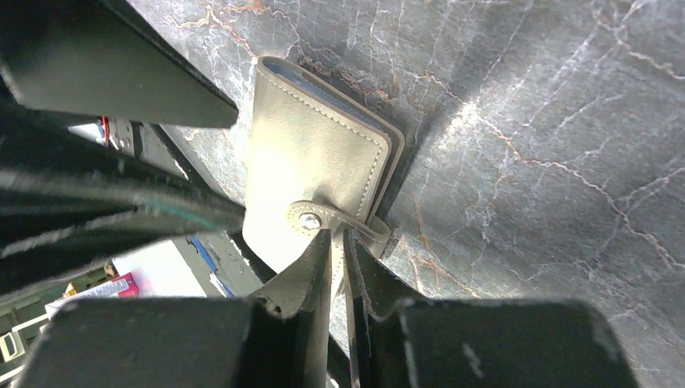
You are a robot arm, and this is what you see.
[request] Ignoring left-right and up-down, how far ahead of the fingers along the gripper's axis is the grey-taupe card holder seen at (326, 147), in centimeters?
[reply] About 2.1 centimeters.
